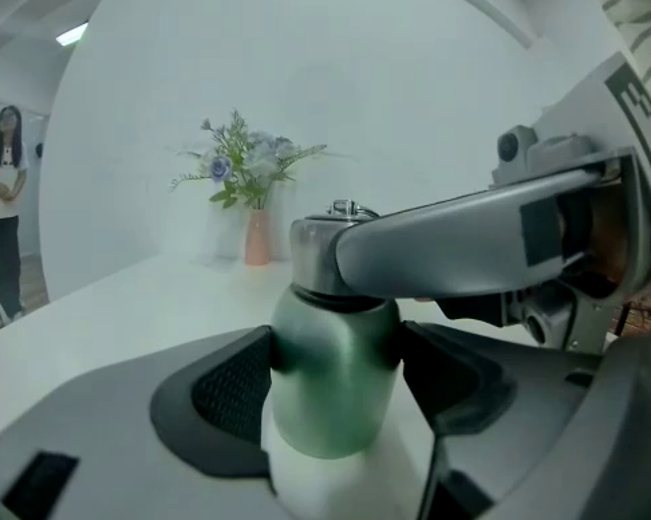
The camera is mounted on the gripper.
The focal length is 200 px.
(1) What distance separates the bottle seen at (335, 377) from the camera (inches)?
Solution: 3.0 in
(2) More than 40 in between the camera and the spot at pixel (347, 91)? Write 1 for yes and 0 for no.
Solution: 0
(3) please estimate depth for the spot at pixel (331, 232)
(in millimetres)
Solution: 68 mm
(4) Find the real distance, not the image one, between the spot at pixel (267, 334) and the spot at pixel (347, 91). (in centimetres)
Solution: 60.0 cm
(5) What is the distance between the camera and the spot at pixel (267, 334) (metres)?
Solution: 0.085 m
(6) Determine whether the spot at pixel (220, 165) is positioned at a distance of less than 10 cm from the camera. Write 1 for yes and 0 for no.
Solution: 0
